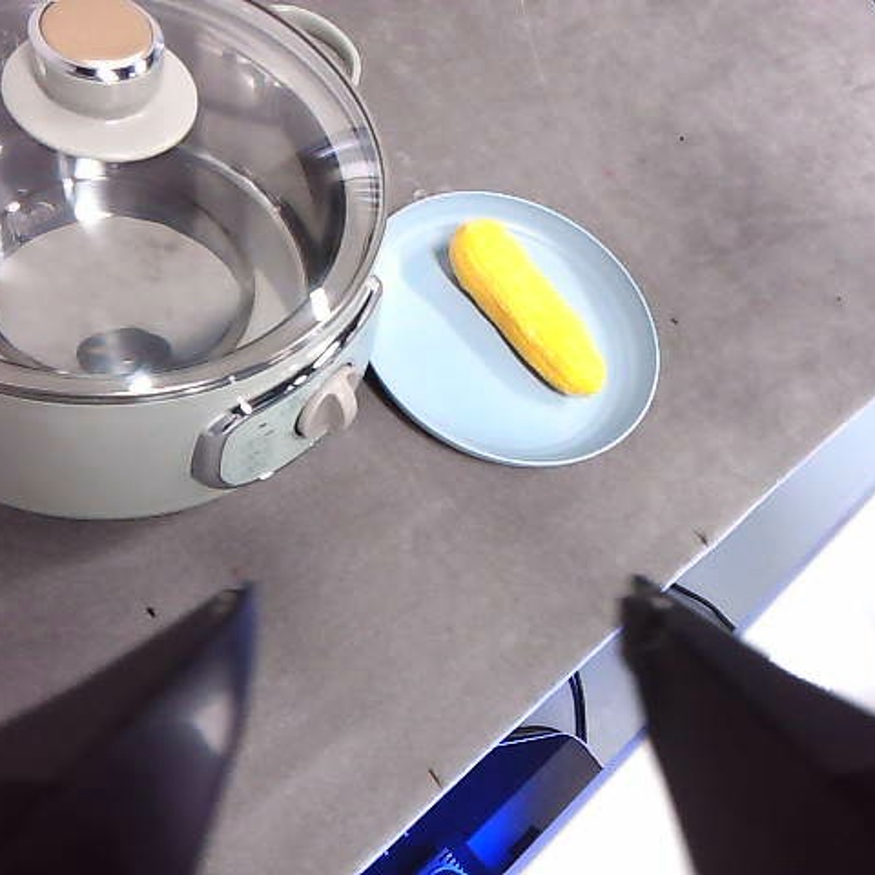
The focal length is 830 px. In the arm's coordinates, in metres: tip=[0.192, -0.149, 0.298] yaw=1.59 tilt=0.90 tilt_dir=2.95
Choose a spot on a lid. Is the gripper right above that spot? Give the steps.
Lid: pixel (22, 263)
Spot straight below the gripper: (284, 806)
Error right in the image ≈ -0.157 m
Error up in the image ≈ 0.249 m
Image right, in the arm's axes = (cos(yaw), sin(yaw)) = (cos(1.59), sin(1.59)) = (-0.019, 1.000)
Image up, in the arm's axes = (-sin(yaw), cos(yaw)) = (-1.000, -0.019)
Move = error right × image right + error up × image up = -0.157 × (-0.019, 1.000) + 0.249 × (-1.000, -0.019) = (-0.246, -0.162) m
Goal = tip + move = (0.192, -0.149) + (-0.246, -0.162) = (-0.054, -0.311) m
Length of the move = √((-0.246)² + (-0.162)²) = 0.295 m
Lined up (within 0.02 m)? 0.295 ≥ 0.02, so no
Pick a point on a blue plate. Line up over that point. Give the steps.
Blue plate: pixel (449, 369)
Spot straight below the gripper: (284, 806)
Error right in the image ≈ 0.078 m
Error up in the image ≈ 0.244 m
Image right, in the arm's axes = (cos(yaw), sin(yaw)) = (cos(1.59), sin(1.59)) = (-0.019, 1.000)
Image up, in the arm's axes = (-sin(yaw), cos(yaw)) = (-1.000, -0.019)
Move = error right × image right + error up × image up = 0.078 × (-0.019, 1.000) + 0.244 × (-1.000, -0.019) = (-0.245, 0.073) m
Goal = tip + move = (0.192, -0.149) + (-0.245, 0.073) = (-0.053, -0.076) m
Length of the move = √((-0.245)² + 0.073²) = 0.256 m
Lined up before moving (within 0.02 m)? 0.256 ≥ 0.02, so no
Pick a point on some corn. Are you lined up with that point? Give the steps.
Corn: pixel (505, 283)
Spot straight below the gripper: (284, 806)
Error right in the image ≈ 0.107 m
Error up in the image ≈ 0.291 m
Image right, in the arm's axes = (cos(yaw), sin(yaw)) = (cos(1.59), sin(1.59)) = (-0.019, 1.000)
Image up, in the arm's axes = (-sin(yaw), cos(yaw)) = (-1.000, -0.019)
Move = error right × image right + error up × image up = 0.107 × (-0.019, 1.000) + 0.291 × (-1.000, -0.019) = (-0.293, 0.101) m
Goal = tip + move = (0.192, -0.149) + (-0.293, 0.101) = (-0.101, -0.048) m
Length of the move = √((-0.293)² + 0.101²) = 0.310 m
Lined up (within 0.02 m)? 0.310 ≥ 0.02, so no
